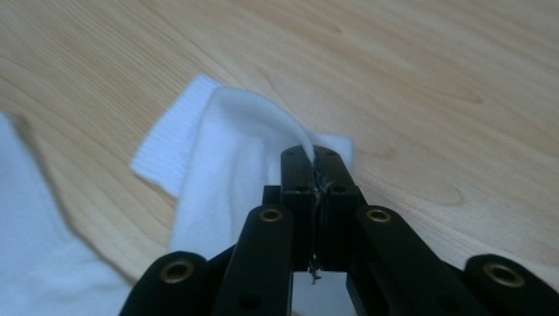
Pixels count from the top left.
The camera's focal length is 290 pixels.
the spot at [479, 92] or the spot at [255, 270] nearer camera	The spot at [255, 270].
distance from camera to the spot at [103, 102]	18.1 cm.
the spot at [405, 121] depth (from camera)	16.7 cm.
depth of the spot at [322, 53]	18.9 cm.
